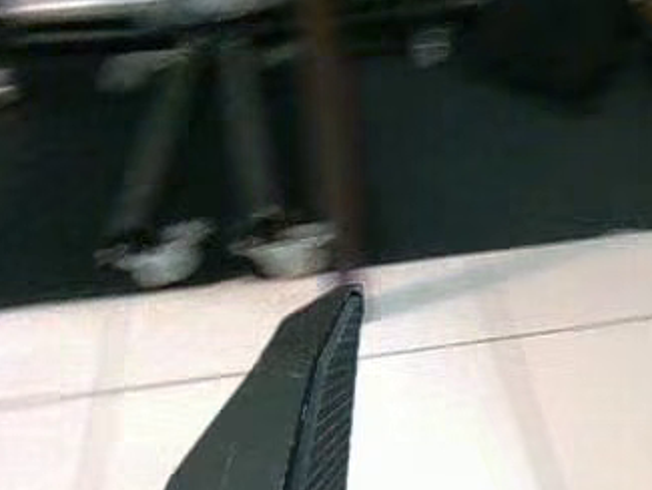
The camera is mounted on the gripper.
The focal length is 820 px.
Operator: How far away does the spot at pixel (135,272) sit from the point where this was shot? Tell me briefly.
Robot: It's about 46.2 in away.
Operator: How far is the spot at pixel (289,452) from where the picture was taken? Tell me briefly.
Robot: Looks like 3.0 in.
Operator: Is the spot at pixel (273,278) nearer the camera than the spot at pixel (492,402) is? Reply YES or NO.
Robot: NO.
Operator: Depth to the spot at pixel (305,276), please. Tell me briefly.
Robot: About 45.9 in.
